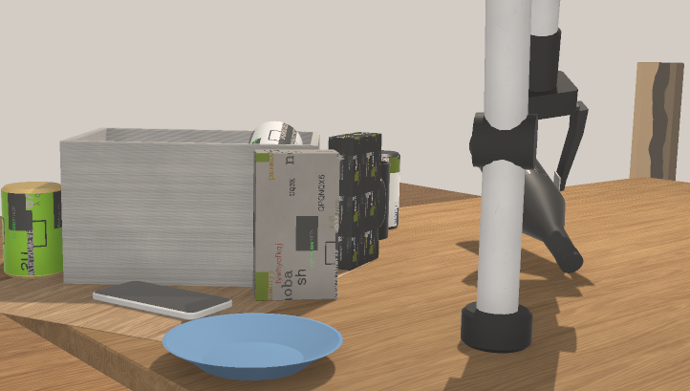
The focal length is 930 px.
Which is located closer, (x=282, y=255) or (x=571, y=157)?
(x=282, y=255)

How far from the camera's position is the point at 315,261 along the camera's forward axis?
3.435ft

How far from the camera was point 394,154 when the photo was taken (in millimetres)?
1477

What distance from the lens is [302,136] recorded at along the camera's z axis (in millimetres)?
1271

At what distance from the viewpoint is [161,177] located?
3.559 feet

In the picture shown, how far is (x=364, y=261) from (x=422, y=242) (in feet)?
0.605

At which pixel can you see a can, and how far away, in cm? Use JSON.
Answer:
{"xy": [32, 229], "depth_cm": 110.8}

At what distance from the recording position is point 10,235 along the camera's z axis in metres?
1.113

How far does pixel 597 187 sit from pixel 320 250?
1.139m

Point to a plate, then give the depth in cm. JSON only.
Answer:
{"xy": [252, 344], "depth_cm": 87.6}

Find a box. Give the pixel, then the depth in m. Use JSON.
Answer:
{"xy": [358, 197], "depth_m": 1.202}

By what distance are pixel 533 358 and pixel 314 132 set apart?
0.511 m

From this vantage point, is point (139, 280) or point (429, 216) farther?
point (429, 216)

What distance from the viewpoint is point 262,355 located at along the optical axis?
0.846 meters

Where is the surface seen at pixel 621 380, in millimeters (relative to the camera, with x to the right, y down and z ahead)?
(241, 161, 814)

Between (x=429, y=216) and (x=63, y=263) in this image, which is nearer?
(x=63, y=263)

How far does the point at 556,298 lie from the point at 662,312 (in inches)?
4.61

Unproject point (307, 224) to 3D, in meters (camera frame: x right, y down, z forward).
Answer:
(-0.042, 0.032, 1.039)

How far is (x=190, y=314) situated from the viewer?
96.0 cm

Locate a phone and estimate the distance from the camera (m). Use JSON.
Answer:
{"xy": [162, 299], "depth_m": 1.009}

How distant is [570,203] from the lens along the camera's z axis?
5.919 ft
